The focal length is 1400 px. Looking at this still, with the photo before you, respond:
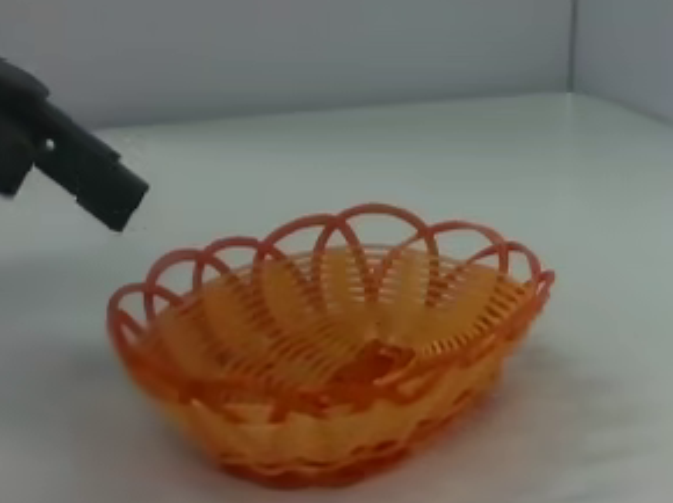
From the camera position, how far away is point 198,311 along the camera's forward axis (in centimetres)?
46.5

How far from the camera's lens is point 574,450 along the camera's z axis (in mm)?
446

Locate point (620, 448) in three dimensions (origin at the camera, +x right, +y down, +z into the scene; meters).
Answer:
(0.091, 0.063, 0.447)

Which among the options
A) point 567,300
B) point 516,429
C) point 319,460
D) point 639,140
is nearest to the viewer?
point 319,460

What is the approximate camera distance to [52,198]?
726 mm

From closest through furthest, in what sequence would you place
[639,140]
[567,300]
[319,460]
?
[319,460] < [567,300] < [639,140]

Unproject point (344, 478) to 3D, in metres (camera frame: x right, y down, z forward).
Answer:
(0.002, 0.070, 0.428)

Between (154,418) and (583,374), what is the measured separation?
15.5 cm

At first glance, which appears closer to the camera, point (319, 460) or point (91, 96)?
point (319, 460)

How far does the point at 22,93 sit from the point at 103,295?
0.144 m

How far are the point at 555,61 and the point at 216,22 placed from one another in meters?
0.247

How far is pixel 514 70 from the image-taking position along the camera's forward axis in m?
0.975

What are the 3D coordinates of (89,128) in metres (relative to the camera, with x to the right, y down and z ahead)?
(-0.154, -0.077, 0.885)

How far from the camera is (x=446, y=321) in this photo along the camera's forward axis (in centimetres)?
47.5

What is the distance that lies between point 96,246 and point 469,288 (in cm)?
23.3

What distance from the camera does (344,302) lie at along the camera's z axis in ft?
1.604

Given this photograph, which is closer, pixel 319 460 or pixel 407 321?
pixel 319 460

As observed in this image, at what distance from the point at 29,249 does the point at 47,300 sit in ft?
0.233

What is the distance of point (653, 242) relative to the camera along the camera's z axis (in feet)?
2.141

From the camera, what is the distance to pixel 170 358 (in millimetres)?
441

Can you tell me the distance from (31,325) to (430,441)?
0.597 ft

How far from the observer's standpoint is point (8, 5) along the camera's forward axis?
84.9 centimetres

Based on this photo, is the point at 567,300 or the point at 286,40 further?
the point at 286,40
